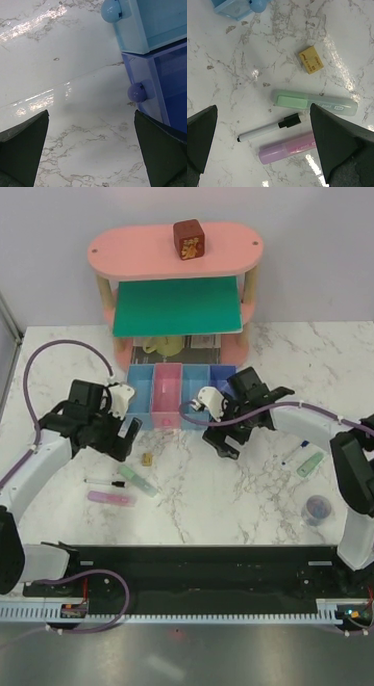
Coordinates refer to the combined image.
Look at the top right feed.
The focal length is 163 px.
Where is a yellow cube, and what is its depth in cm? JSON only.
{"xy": [311, 60], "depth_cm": 21.3}
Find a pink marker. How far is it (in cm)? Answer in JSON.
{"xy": [290, 147], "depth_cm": 24.9}
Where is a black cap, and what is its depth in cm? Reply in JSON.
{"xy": [292, 120], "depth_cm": 24.1}
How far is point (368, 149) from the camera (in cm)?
6.6
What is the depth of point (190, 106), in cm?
25.4
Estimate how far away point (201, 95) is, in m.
0.248
